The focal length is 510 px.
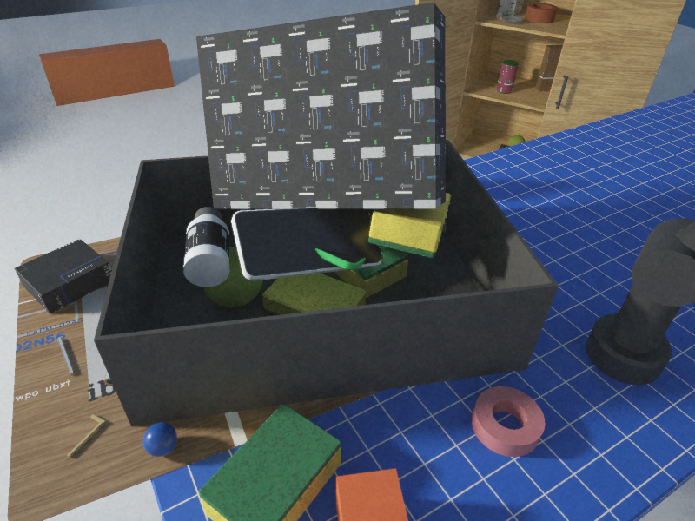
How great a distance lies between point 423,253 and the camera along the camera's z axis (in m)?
0.534

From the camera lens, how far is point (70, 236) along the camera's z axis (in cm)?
178.4

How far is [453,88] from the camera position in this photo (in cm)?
209.2

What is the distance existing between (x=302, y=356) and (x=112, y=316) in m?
0.169

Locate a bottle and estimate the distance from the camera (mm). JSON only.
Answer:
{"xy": [207, 249], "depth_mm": 504}

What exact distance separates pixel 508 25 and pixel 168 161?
172.7 centimetres

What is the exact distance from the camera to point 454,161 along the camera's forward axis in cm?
66.5

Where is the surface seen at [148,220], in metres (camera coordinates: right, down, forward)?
(-0.242, -0.048, 0.615)

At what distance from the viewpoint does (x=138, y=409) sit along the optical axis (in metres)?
0.462

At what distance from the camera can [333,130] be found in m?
0.518

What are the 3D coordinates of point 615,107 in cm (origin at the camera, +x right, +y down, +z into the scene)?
(97.3, -55.7, 184.1)

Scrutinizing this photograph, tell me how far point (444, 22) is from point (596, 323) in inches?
13.96

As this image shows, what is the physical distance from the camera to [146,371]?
433mm

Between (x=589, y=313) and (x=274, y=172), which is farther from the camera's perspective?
(x=589, y=313)

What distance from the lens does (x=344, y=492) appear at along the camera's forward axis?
38.4 cm

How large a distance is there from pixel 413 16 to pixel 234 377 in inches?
14.53

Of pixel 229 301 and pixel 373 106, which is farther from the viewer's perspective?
pixel 229 301

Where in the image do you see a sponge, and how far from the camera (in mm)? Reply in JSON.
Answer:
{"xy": [273, 471], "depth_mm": 407}

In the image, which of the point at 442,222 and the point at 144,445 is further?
the point at 442,222
